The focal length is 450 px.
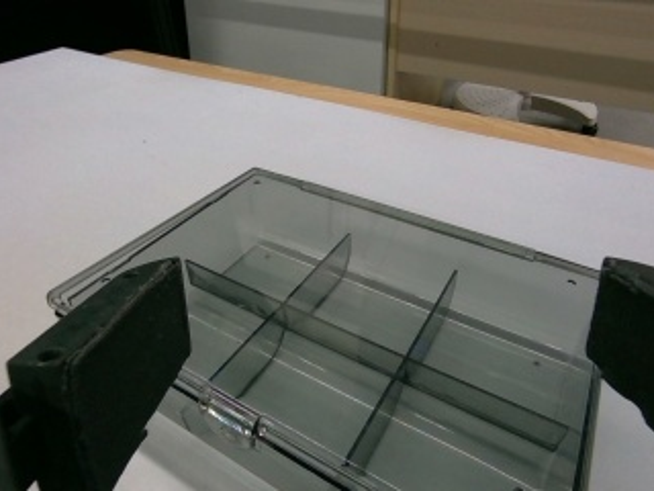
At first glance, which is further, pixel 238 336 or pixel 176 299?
pixel 238 336

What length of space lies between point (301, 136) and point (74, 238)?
197mm

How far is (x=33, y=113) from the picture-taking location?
1.484ft

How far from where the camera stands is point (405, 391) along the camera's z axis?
185 millimetres

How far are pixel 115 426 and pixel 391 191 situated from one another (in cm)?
26.7

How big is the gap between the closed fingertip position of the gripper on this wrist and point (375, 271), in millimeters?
135

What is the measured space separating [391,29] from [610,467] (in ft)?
4.73

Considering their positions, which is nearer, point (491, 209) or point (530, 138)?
point (491, 209)

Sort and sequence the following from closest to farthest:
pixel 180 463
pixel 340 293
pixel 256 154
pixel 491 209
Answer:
pixel 180 463 → pixel 340 293 → pixel 491 209 → pixel 256 154

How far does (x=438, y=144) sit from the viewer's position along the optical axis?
37.1cm

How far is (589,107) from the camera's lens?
5.461 ft

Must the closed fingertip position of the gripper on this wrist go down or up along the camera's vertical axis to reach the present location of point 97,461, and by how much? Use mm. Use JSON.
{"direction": "down", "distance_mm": 23}

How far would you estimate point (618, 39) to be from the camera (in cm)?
111.2

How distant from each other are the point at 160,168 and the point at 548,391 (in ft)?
1.00

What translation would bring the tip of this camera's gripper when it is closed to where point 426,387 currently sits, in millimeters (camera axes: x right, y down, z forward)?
(27, 52, 69)

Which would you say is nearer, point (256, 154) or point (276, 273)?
point (276, 273)

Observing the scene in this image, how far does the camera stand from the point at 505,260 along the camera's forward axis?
19.3 cm

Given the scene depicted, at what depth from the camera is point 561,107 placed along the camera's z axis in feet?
5.60

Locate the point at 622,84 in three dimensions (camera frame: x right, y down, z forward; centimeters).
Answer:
(80.3, -43.6, 116.3)

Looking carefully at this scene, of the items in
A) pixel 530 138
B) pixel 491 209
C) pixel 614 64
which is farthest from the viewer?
pixel 614 64

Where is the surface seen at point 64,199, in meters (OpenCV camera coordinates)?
(-0.185, -0.032, 0.320)

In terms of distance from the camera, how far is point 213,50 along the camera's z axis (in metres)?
1.68

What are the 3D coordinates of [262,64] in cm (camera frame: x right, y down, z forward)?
(-23.2, -66.0, 162.8)

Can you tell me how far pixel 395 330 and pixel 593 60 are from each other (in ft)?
4.26

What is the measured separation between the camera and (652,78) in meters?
1.12

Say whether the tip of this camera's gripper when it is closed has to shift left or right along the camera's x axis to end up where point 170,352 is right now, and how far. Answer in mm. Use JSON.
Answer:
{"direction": "left", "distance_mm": 43}

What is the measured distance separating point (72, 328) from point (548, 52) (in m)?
1.44
